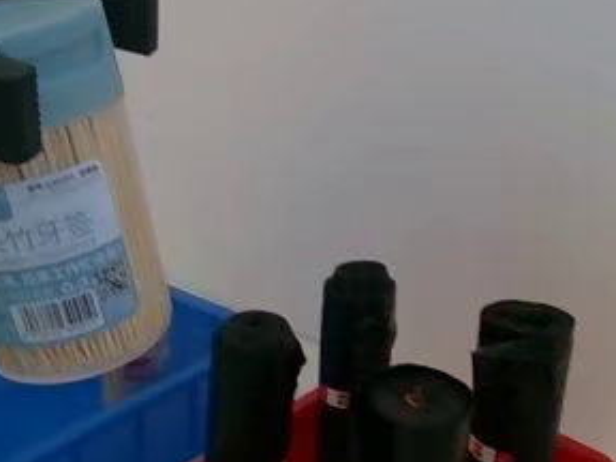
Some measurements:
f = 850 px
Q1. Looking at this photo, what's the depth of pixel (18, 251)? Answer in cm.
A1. Pixel (18, 251) appears at a camera distance of 18.3 cm.

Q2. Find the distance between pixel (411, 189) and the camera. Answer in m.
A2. Pixel (411, 189) appears at a camera distance of 0.609 m.

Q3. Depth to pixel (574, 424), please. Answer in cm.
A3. The distance from the camera to pixel (574, 424) is 57.2 cm.

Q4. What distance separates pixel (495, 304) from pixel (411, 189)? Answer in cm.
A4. The direct distance between pixel (495, 304) and pixel (411, 189) works out to 20.2 cm.

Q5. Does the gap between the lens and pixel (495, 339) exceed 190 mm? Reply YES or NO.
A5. YES

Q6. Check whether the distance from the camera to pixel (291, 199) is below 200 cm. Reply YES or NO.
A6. YES

